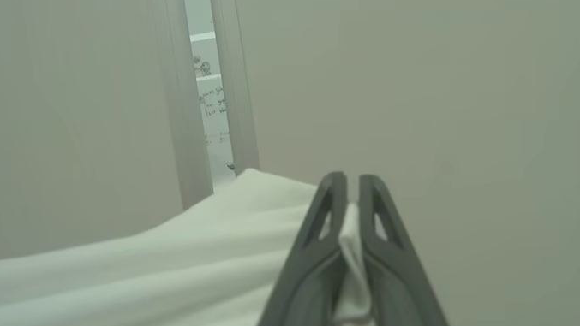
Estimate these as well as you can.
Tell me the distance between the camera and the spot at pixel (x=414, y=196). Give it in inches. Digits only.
20.3
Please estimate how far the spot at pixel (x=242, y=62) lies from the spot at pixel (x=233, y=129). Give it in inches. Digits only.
3.5
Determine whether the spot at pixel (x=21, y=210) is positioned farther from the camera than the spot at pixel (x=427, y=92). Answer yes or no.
Yes
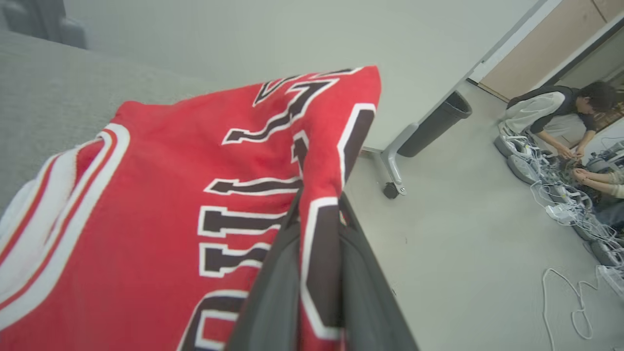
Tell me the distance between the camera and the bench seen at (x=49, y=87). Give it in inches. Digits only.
8.1
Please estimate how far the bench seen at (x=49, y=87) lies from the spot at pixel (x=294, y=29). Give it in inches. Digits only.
18.2
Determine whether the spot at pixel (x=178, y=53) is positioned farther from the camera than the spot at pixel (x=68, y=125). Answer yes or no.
Yes
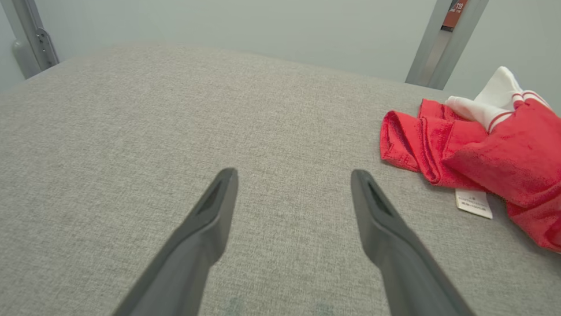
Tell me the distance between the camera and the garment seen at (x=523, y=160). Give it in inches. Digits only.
7.1
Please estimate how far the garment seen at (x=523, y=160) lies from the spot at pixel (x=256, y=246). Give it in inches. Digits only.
7.3
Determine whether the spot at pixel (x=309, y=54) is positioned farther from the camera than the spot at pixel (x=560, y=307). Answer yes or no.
Yes
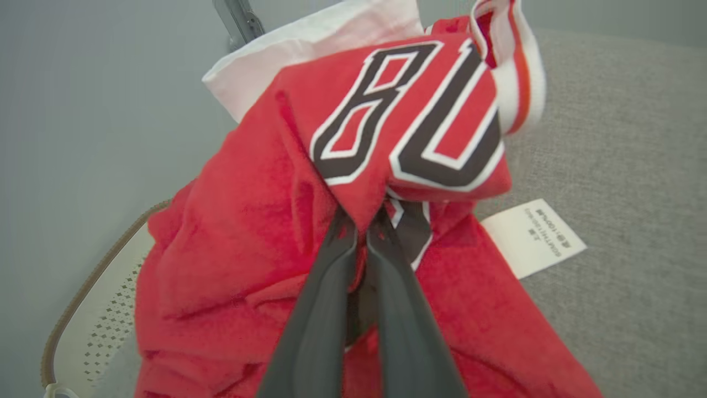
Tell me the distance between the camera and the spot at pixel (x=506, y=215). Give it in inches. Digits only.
4.9
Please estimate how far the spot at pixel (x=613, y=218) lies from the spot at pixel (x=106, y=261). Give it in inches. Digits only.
22.7
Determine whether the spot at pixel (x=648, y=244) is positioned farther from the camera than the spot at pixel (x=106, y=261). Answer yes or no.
No
